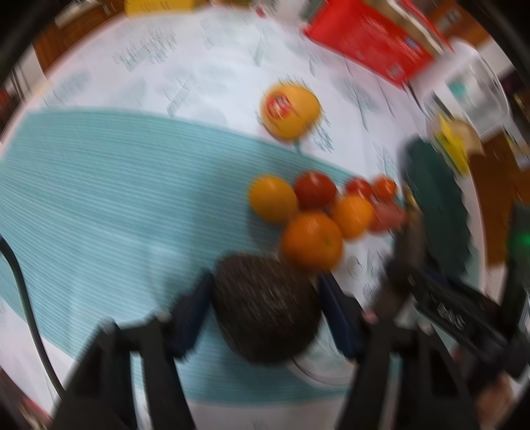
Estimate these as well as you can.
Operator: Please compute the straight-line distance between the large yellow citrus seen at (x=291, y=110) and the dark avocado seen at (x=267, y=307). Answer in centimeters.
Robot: About 14 cm, straight-line.
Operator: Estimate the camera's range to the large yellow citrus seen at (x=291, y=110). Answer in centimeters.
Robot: It's about 14 cm away.
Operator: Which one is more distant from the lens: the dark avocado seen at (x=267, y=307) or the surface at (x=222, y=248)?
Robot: The surface at (x=222, y=248) is the more distant one.
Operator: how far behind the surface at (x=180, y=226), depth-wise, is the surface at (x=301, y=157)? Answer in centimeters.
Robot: 4 cm behind.
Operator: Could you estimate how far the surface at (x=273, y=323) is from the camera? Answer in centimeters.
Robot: It's about 8 cm away.
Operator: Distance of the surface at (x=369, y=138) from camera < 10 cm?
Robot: no
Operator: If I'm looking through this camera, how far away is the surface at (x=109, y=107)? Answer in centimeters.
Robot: 13 cm.
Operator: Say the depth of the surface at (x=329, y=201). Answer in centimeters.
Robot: Estimated at 15 cm.
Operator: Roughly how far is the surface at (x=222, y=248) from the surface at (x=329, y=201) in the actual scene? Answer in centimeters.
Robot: The distance is about 9 cm.
